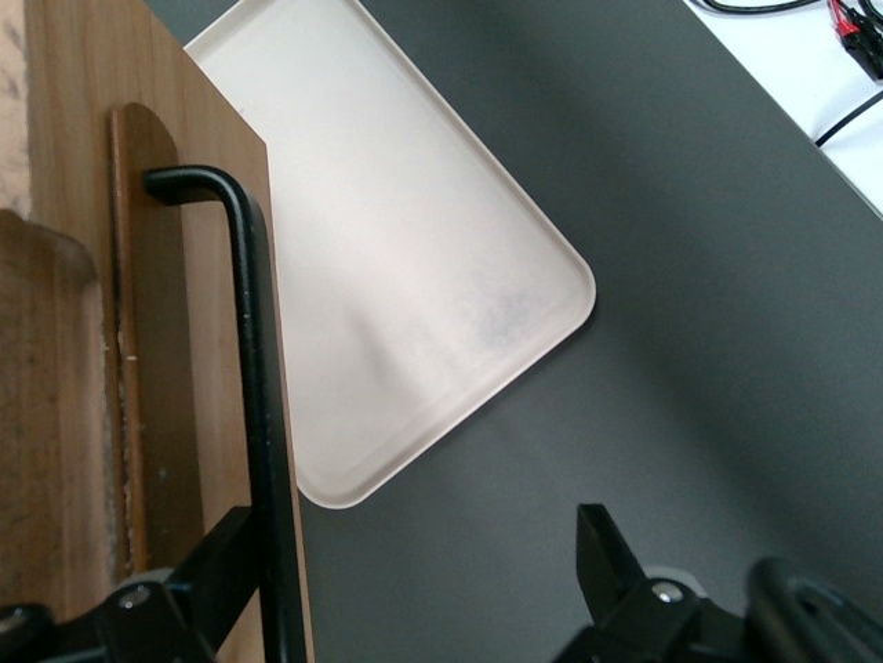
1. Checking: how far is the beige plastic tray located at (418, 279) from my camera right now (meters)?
0.408 m
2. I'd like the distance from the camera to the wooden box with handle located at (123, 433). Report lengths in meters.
0.136 m
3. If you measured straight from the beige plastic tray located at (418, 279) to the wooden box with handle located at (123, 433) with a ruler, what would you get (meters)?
0.286 m
